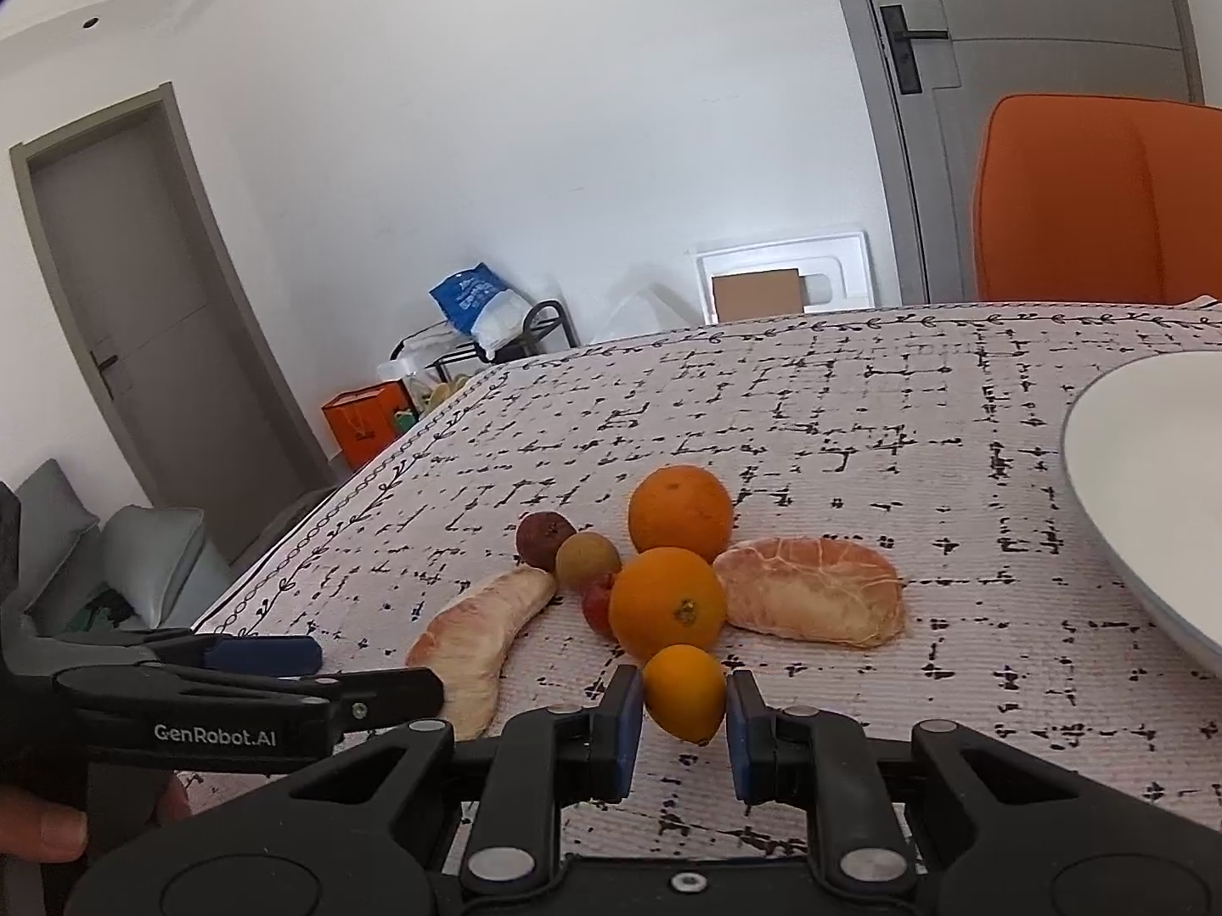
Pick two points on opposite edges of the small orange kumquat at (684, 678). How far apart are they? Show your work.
Real size ≈ 2.1 cm
Edges: (684, 645), (684, 740)
Size in the image = 740 - 645 = 95 px
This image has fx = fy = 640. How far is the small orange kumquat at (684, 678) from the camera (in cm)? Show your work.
Depth = focal length · real size / size in the image = 640 · 2.1 / 95 = 14.1 cm
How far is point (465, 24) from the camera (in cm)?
133.5
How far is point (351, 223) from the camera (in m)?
1.876
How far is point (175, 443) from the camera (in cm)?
189.4
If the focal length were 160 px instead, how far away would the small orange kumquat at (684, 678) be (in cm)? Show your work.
Depth = focal length · real size / size in the image = 160 · 2.1 / 95 = 3.5 cm
